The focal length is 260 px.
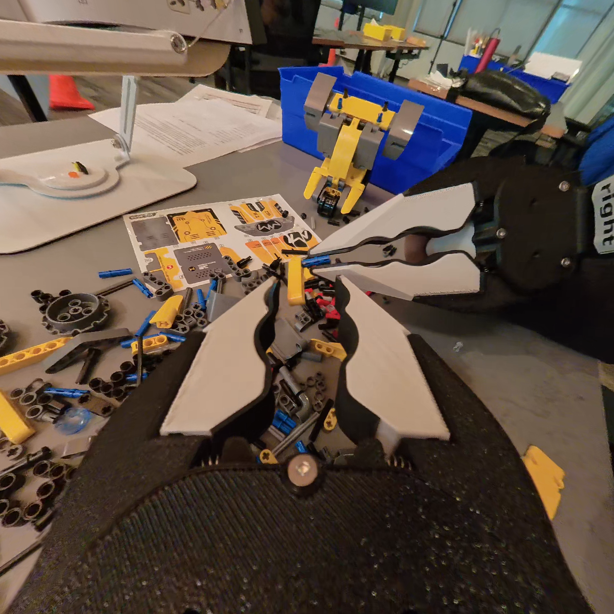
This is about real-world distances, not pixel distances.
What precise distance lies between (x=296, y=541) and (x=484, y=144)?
14.841 feet

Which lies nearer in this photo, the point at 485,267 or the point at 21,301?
the point at 485,267

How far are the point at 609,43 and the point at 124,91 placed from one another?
689.5cm

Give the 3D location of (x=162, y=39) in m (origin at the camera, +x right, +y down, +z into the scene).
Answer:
(-0.114, -0.210, 0.203)

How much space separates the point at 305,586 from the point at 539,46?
23.477 feet

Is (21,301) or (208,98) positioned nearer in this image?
(21,301)

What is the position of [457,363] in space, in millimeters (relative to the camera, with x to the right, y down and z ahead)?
(137, 51, 234)

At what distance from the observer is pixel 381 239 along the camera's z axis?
0.153 m

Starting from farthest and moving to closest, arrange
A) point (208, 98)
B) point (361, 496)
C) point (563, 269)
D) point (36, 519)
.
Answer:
1. point (208, 98)
2. point (563, 269)
3. point (36, 519)
4. point (361, 496)

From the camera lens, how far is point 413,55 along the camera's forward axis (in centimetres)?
354.5

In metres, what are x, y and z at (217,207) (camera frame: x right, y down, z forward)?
(-0.110, -0.123, 0.319)

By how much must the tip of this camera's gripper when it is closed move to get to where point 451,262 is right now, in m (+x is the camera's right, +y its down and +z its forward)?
(0.087, -0.013, 0.002)

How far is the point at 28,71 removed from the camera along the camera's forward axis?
176mm

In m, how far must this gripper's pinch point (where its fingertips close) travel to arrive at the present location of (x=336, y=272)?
0.019

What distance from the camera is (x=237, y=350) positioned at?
0.282 ft

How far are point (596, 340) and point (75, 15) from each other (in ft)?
1.685

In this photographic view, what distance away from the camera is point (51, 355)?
167 mm

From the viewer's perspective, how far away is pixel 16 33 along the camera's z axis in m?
0.155

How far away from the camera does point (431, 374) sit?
7.8 centimetres

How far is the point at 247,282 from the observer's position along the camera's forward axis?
0.241 meters

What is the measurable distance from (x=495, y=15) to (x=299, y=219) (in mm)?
6954

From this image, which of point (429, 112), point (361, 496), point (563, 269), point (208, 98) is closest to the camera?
point (361, 496)

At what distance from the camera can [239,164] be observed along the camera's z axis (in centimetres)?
40.0

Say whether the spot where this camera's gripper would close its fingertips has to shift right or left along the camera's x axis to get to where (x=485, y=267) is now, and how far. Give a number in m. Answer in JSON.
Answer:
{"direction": "right", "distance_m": 0.111}

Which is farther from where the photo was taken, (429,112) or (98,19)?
(429,112)

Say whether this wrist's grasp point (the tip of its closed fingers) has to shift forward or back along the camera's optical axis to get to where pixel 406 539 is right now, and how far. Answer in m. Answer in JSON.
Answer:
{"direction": "back", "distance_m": 0.110}

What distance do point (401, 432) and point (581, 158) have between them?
6.640ft
